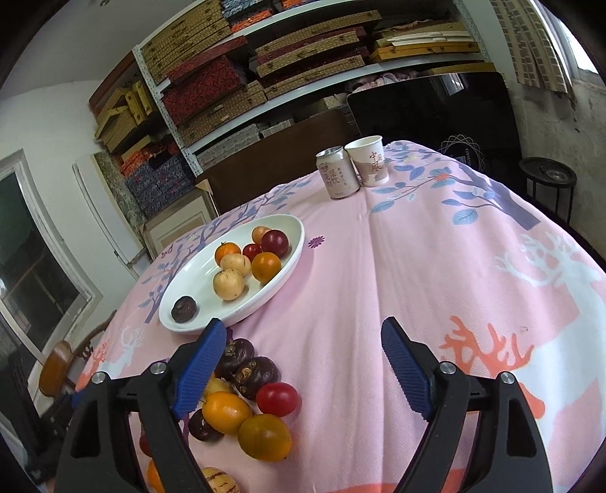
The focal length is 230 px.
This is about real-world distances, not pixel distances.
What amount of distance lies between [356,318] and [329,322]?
0.028 meters

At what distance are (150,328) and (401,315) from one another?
40.9cm

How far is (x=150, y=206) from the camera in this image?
1396 mm

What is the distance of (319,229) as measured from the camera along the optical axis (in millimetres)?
366

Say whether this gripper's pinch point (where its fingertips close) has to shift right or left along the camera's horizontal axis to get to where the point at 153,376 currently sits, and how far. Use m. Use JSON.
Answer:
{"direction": "left", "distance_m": 0.054}

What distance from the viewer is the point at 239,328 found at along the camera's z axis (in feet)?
0.840

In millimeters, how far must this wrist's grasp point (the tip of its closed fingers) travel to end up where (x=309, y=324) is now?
97

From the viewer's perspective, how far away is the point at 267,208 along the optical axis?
553 mm

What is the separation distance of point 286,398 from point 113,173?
1849 mm

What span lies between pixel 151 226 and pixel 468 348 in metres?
1.687

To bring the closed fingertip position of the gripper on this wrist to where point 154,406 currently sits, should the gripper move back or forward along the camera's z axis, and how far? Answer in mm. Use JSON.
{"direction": "back", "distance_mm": 80}

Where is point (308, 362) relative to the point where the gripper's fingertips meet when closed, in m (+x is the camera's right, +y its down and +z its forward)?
(0.003, 0.052, 0.058)

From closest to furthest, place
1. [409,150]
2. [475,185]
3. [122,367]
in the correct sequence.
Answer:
[475,185] → [122,367] → [409,150]

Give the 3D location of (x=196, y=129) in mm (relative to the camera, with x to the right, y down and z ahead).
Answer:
(-593, -711, 1046)

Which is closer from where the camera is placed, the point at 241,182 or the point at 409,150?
the point at 409,150

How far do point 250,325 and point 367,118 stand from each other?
3.392 feet

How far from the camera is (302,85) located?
0.926 metres

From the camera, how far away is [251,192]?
121.6 centimetres

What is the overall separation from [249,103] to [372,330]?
120.8cm

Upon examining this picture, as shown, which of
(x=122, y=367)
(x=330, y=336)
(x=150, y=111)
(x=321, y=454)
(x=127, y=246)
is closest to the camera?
(x=321, y=454)

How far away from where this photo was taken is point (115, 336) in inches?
14.20

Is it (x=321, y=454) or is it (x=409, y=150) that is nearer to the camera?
(x=321, y=454)

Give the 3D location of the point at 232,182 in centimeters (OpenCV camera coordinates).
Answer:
(-39.5, -42.3, 119.9)

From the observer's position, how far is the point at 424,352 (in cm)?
7.8

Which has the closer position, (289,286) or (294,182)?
(289,286)

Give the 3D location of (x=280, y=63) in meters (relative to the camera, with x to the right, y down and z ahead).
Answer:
(-0.114, -0.959, 0.843)

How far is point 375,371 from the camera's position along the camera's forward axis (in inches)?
5.99
